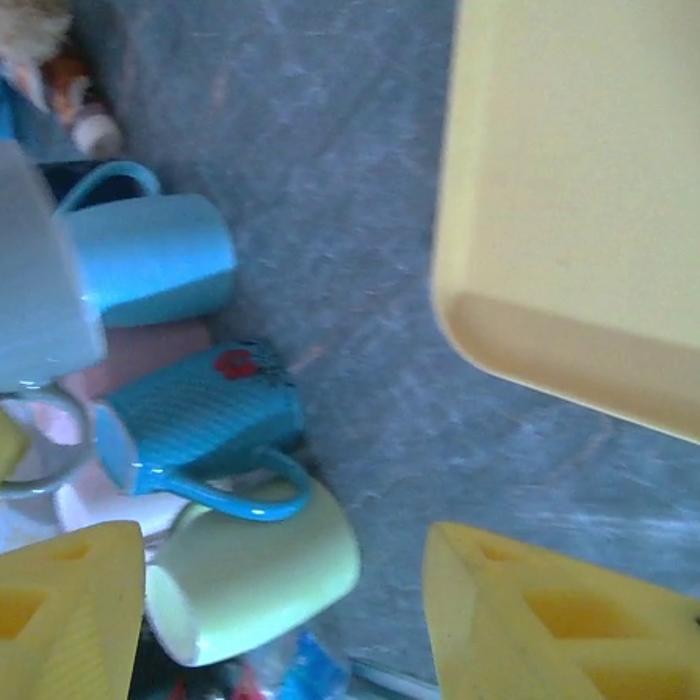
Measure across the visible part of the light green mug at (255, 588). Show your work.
Real size: about 6.8 cm
Edge pixels: (232, 517), (272, 639)
Size in the image = sqrt((272 - 232)^2 + (639 - 517)^2) = 128 px
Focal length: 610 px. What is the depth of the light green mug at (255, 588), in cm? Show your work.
Distance = focal length * real size / size in the image = 610 * 6.8 / 128 = 32.4 cm
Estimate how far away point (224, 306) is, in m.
0.409
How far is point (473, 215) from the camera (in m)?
0.255
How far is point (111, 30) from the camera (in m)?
0.454
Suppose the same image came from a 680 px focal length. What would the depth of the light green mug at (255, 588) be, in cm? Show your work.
Distance = focal length * real size / size in the image = 680 * 6.8 / 128 = 36.1 cm
